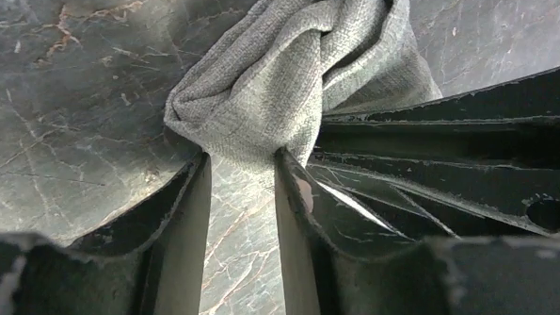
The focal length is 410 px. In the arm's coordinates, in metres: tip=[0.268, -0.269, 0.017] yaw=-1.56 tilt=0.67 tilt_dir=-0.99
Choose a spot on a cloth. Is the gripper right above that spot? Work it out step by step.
Cloth: at (317, 55)
Where the gripper would land: (240, 158)
Offset right in the picture ≈ 0.015 m
Offset up in the picture ≈ 0.044 m
Picture right, in the arm's axes = (cos(yaw), sin(yaw)) = (cos(-1.56), sin(-1.56)) = (0.011, -1.000)
Picture up, in the arm's axes = (-sin(yaw), cos(yaw)) = (1.000, 0.011)
Move = offset right × picture right + offset up × picture up = 0.015 × (0.011, -1.000) + 0.044 × (1.000, 0.011) = (0.044, -0.015) m
Target = tip + move = (0.268, -0.269) + (0.044, -0.015) = (0.312, -0.284) m
Length of the move = √(0.044² + (-0.015)²) = 0.046 m
Lined up (within 0.02 m)? 0.046 ≥ 0.02, so no
